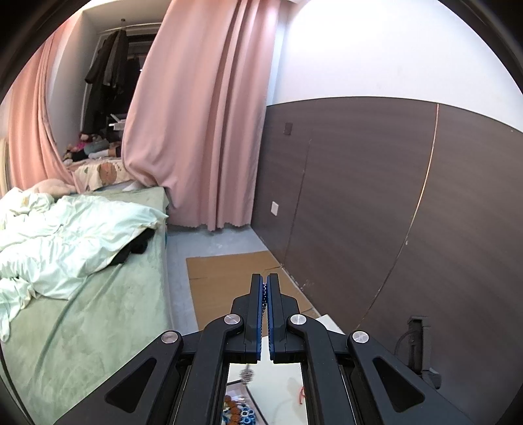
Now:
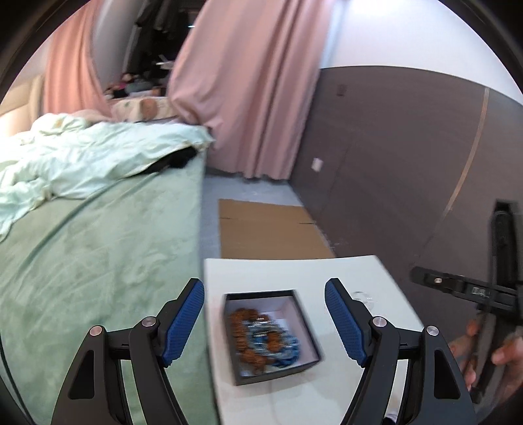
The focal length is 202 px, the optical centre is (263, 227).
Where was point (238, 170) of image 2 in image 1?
[200, 223]
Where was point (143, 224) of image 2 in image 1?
[120, 326]
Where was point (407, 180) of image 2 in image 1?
[360, 220]
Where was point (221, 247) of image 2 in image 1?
[195, 311]
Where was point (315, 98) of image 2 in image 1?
[265, 138]
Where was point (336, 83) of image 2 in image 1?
[282, 121]
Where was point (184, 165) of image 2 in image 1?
[144, 250]
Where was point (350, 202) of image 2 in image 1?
[310, 245]
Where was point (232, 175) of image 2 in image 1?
[196, 229]
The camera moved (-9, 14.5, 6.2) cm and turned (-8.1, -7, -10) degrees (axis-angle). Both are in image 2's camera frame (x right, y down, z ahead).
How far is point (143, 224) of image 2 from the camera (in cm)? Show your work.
Match in image 1: (120, 326)
Lens distortion: too large to triangulate
Depth ≈ 40.0 cm
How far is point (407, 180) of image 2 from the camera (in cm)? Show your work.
Match in image 1: (360, 220)
Lens distortion: too large to triangulate
Depth ≈ 70.9 cm
